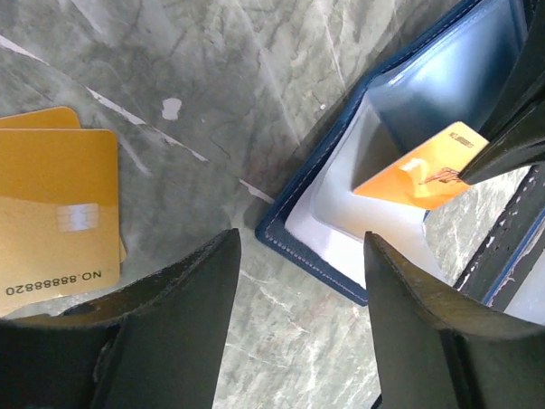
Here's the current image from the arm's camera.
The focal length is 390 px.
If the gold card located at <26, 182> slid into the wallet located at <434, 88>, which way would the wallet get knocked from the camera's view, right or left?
right
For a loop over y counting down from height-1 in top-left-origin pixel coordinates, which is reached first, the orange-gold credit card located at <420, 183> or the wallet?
the orange-gold credit card
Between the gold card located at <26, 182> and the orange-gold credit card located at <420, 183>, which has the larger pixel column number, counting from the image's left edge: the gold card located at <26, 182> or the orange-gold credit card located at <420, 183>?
the orange-gold credit card
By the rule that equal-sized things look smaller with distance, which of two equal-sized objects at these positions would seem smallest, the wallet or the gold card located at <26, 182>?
the wallet
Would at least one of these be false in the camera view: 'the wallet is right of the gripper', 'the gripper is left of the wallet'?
no
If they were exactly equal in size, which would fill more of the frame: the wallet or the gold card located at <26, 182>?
the gold card
